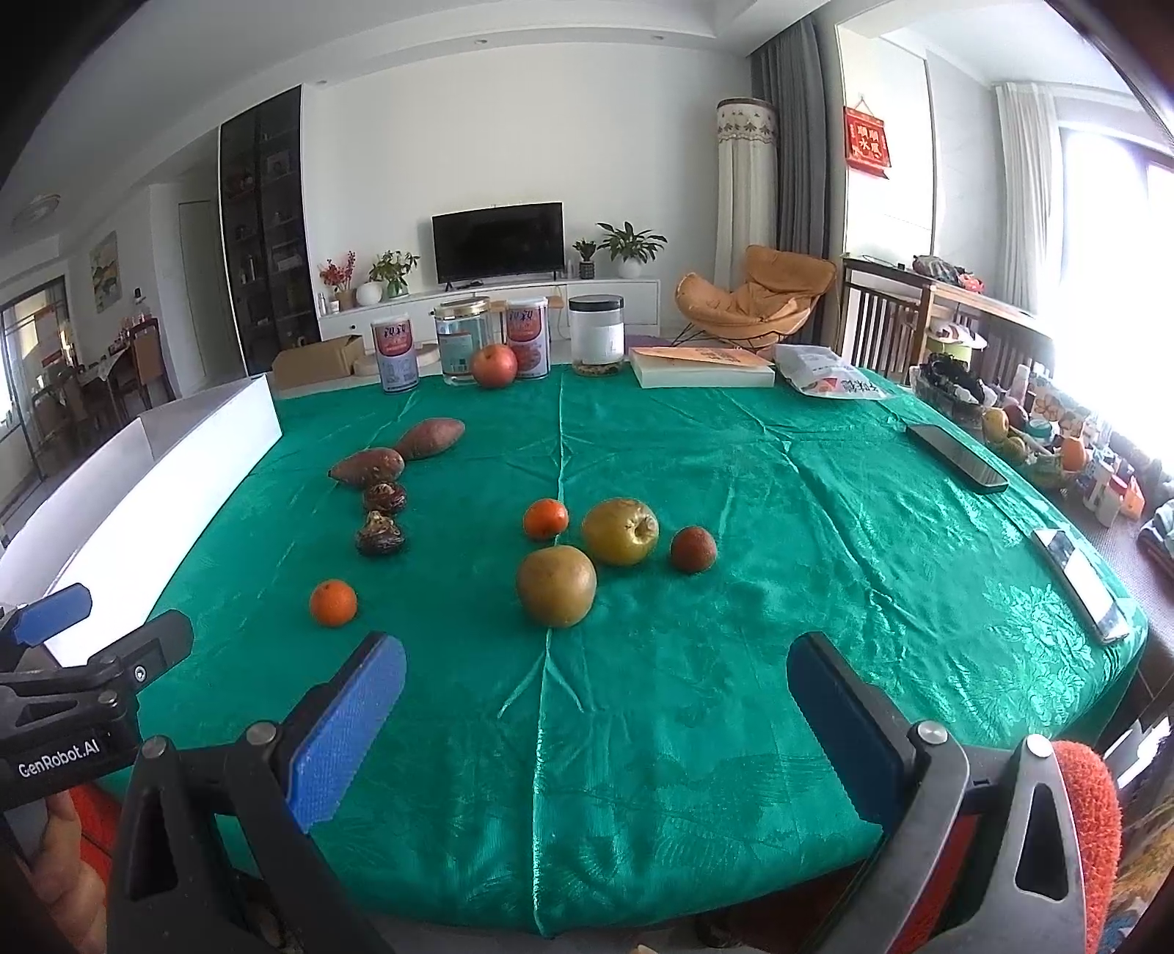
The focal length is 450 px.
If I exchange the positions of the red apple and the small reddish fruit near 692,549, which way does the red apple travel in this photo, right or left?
right

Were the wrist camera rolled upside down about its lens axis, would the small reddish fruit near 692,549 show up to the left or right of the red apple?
left

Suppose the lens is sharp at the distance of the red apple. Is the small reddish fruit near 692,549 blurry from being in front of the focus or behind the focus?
in front of the focus

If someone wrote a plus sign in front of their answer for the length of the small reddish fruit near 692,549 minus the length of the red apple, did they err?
yes

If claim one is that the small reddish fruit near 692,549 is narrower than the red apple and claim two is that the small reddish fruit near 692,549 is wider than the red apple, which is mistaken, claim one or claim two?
claim two

